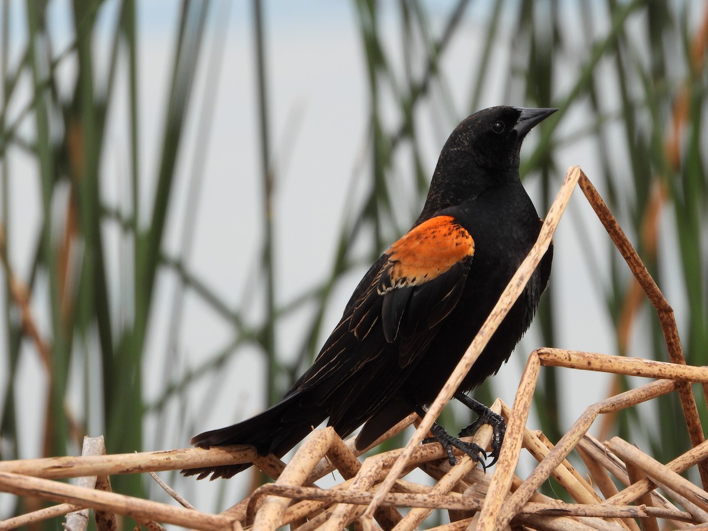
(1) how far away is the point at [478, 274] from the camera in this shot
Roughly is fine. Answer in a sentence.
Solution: From where the picture was taken, the point at [478, 274] is about 22 in away.
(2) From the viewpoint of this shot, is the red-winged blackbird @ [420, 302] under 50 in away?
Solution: Yes.
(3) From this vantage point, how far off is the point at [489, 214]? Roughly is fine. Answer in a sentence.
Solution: The distance between the lens and the point at [489, 214] is 22 in.
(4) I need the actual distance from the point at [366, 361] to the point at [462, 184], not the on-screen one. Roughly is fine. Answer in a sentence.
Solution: The distance from the point at [366, 361] to the point at [462, 184] is 5 in.
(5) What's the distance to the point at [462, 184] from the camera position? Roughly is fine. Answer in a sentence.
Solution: The point at [462, 184] has a depth from the camera of 24 in.
